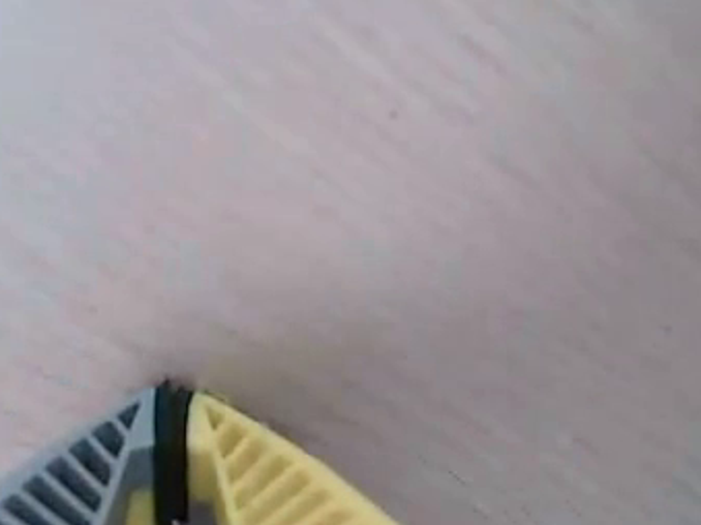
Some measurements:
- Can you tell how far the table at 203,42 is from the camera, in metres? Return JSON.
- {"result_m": 0.097}
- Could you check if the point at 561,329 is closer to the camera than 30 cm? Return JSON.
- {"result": true}
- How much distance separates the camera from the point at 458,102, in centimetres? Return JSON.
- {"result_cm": 10.3}
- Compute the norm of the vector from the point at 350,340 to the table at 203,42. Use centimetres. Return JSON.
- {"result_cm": 3.9}
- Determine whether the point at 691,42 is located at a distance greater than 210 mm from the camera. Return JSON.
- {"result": false}
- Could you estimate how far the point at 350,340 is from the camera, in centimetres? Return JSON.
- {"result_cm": 11.3}
